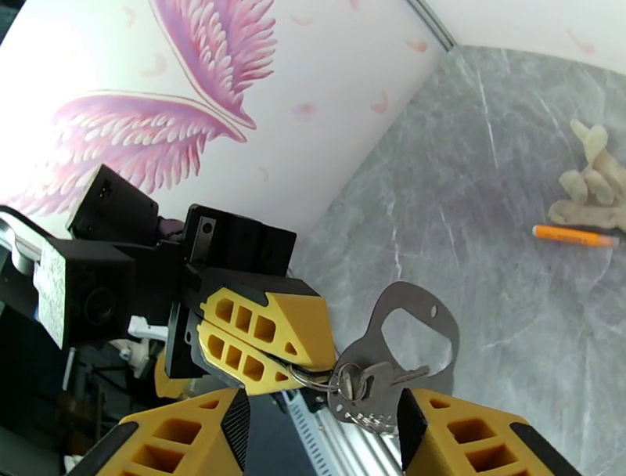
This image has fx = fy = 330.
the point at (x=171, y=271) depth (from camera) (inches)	6.9
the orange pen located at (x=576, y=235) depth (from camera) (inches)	12.3
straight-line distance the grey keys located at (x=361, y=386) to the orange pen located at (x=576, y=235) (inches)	14.0
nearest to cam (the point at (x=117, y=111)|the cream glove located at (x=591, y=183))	cream glove located at (x=591, y=183)
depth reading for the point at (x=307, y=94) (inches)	26.8
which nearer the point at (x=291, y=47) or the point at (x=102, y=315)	point at (x=102, y=315)
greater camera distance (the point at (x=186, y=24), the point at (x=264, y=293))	point at (x=186, y=24)
